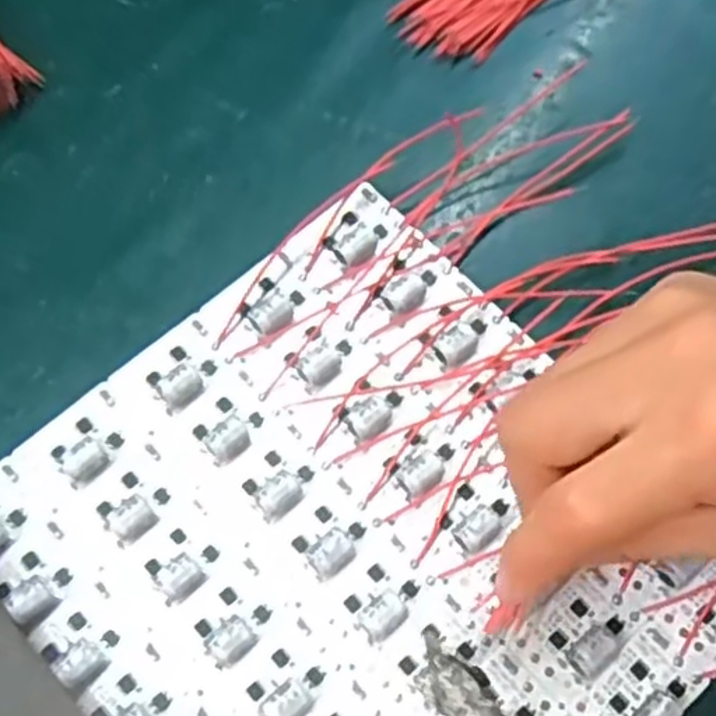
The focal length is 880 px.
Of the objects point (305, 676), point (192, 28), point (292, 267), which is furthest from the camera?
point (192, 28)

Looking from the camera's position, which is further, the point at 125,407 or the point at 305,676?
the point at 125,407

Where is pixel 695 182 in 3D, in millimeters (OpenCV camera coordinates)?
(125, -64, 331)

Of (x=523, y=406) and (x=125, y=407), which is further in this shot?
(x=125, y=407)

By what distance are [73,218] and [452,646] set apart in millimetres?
203

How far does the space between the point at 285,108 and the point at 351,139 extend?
0.097 ft

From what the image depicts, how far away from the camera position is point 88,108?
0.35m

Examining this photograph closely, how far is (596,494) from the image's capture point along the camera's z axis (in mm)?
210

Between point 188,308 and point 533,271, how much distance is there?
0.401 feet

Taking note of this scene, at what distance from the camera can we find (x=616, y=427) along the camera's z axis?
0.22m

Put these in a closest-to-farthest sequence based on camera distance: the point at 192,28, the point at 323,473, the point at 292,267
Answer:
the point at 323,473
the point at 292,267
the point at 192,28

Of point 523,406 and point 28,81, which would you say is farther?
point 28,81

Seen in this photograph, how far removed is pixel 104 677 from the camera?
26.0cm

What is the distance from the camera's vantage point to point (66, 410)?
11.61 inches

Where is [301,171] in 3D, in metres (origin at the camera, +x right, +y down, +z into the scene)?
(-0.021, -0.070, 0.338)

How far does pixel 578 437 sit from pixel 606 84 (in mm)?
176

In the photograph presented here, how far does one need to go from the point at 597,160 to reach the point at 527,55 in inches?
2.24

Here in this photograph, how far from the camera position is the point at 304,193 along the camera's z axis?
0.33 meters

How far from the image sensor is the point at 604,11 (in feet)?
1.19

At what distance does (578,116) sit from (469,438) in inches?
5.24

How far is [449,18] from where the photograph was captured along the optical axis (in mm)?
358

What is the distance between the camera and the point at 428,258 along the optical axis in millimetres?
319

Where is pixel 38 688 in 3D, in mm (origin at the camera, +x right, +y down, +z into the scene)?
(-92, 95, 245)
